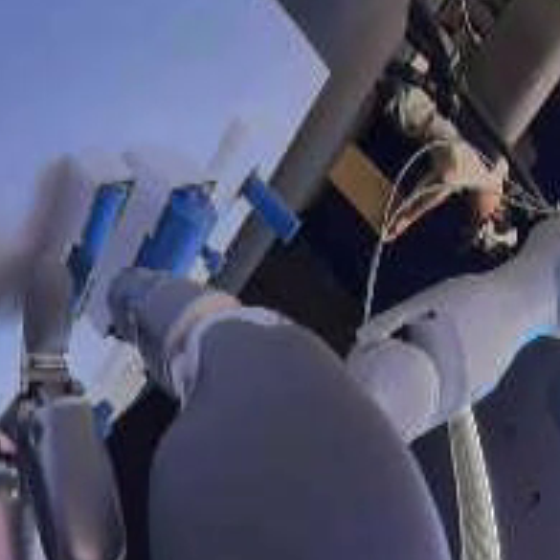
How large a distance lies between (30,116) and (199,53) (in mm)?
71

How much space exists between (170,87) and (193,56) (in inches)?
0.49

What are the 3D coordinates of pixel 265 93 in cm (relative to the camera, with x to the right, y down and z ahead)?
(-0.3, -8.2, 21.4)

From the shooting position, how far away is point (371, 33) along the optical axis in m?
0.399

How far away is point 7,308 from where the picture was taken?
0.105m

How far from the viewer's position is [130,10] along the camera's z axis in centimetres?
9.1

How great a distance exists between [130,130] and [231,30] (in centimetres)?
5.5

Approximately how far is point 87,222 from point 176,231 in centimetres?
3.9

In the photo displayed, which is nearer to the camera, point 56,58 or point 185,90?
point 56,58

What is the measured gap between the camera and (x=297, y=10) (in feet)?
0.623

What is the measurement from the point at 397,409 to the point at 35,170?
0.359 meters

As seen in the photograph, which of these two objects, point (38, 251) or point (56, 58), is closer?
point (56, 58)

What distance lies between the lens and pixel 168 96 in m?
0.129

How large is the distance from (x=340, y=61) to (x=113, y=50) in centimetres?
29.0

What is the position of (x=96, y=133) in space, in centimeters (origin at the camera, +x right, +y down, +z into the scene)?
(-5.1, -3.7, 10.4)

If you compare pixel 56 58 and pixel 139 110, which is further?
pixel 139 110

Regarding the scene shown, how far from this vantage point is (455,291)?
44.0 centimetres

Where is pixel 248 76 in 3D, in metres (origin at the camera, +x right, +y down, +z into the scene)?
(-0.010, -0.077, 0.180)

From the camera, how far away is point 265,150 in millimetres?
275

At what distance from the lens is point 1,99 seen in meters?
0.067

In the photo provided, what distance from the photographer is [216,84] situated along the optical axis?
157 millimetres
